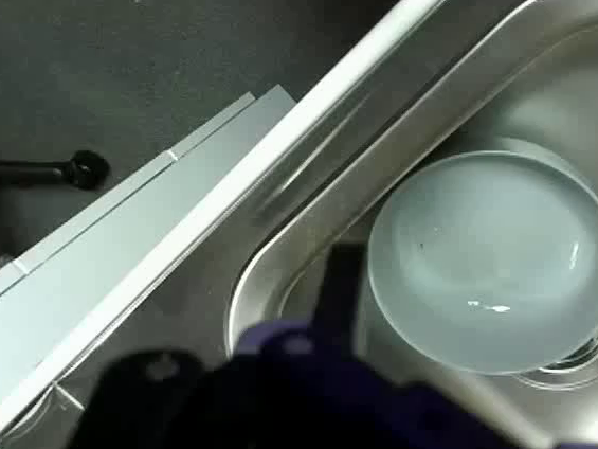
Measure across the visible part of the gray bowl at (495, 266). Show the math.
Physical size ≈ 16.8 cm
Edges: (495, 150), (495, 376)
Apparent size = 376 − 150 = 226 px
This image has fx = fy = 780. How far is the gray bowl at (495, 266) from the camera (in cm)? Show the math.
Depth = focal length × physical size / apparent size = 780 × 16.8 / 226 = 58.0 cm
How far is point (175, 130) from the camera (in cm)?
140.0
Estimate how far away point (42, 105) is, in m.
1.401
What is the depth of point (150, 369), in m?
0.107
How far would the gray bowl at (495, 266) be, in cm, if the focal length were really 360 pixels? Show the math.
Depth = focal length × physical size / apparent size = 360 × 16.8 / 226 = 26.8 cm
